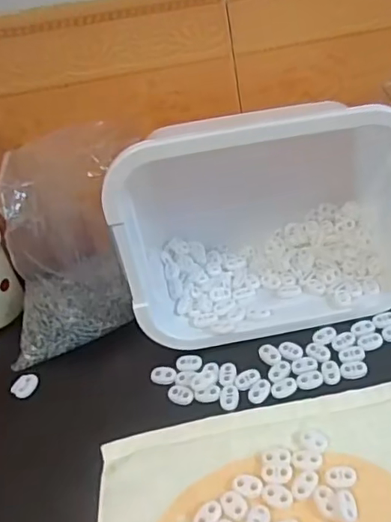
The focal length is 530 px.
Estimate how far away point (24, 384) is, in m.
0.461
